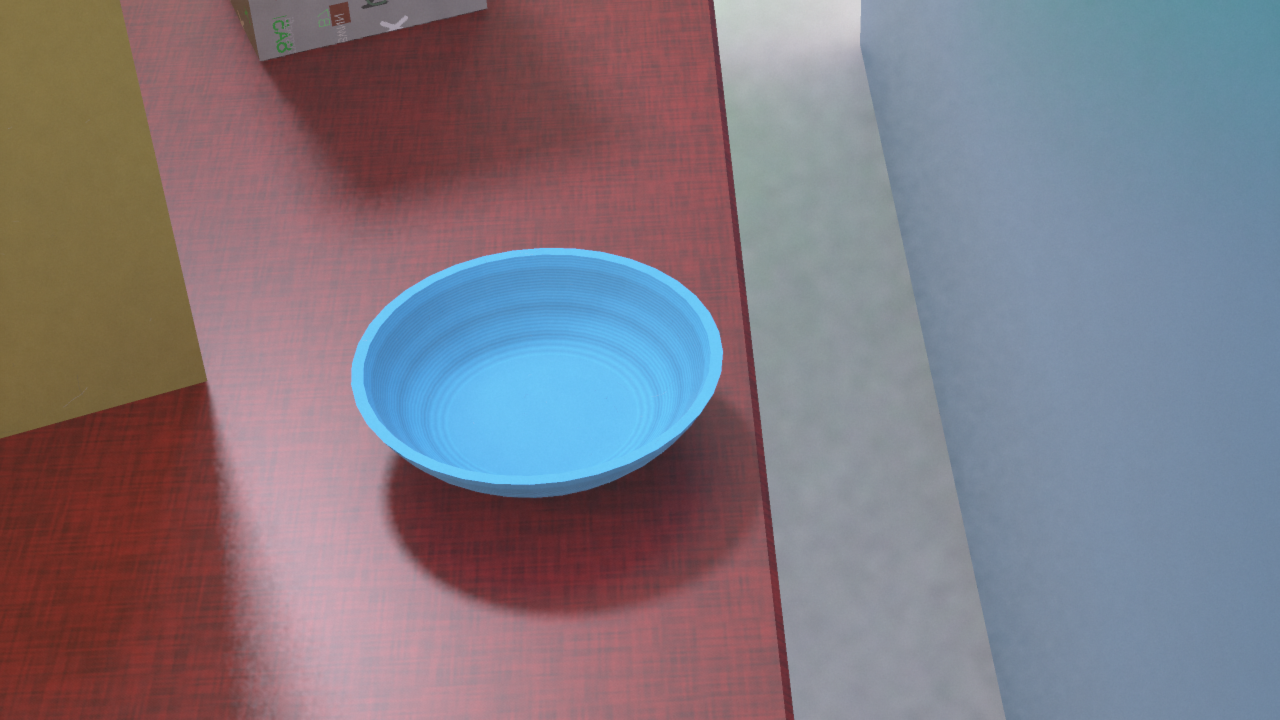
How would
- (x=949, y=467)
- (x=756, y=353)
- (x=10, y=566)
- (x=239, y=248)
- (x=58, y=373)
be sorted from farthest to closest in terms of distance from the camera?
(x=756, y=353)
(x=949, y=467)
(x=239, y=248)
(x=58, y=373)
(x=10, y=566)

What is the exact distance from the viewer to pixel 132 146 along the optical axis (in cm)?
49.4

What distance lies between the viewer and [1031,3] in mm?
1130

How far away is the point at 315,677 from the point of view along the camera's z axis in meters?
0.460

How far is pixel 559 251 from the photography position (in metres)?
0.543

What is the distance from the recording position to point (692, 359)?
51.6 cm

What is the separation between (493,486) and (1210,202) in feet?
1.370

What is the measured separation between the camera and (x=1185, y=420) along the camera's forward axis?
84.7 cm

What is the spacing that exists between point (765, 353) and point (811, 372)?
0.043m

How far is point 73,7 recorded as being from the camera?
46.7cm

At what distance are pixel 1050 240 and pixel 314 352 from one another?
64.3 centimetres

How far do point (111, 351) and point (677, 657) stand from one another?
0.567ft

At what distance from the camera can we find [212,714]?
0.453m

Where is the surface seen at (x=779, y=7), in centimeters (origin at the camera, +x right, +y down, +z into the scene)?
(14.1, -35.5, 206.4)

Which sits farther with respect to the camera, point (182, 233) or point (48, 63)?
point (182, 233)

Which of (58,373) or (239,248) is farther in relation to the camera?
(239,248)

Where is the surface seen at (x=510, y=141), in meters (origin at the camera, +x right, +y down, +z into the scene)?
(-0.040, -0.067, 0.626)
